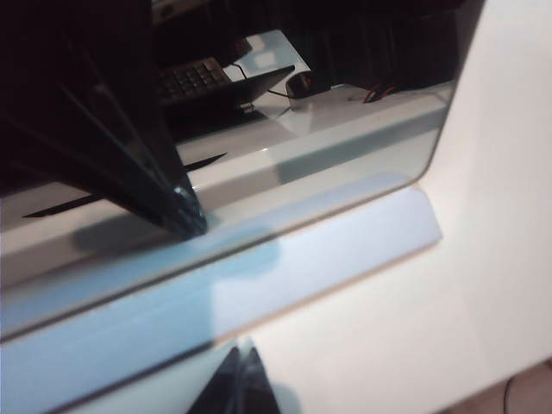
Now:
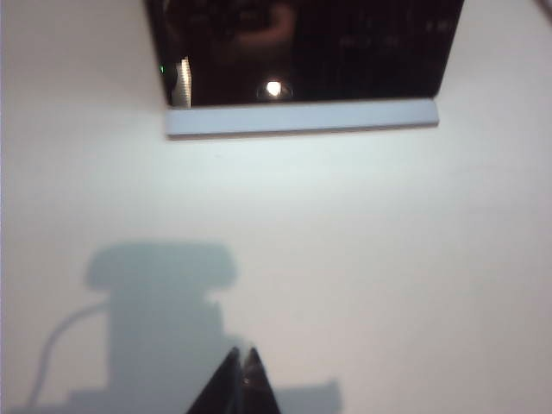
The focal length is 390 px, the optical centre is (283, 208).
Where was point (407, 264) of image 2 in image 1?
out of view
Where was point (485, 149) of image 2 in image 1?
out of view
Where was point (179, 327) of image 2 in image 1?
out of view
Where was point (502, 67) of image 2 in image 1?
out of view
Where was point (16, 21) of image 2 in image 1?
out of view
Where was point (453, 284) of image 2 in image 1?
out of view
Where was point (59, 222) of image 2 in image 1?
out of view
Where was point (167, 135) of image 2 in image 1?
out of view
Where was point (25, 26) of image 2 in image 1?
out of view
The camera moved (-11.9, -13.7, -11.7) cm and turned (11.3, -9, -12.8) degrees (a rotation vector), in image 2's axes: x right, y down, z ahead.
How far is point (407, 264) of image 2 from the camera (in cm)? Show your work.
In image 1: out of view, so can't triangulate
Estimated depth ≈ 26.3 cm
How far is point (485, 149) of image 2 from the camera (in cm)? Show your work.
In image 1: out of view, so can't triangulate
Estimated depth ≈ 29.3 cm
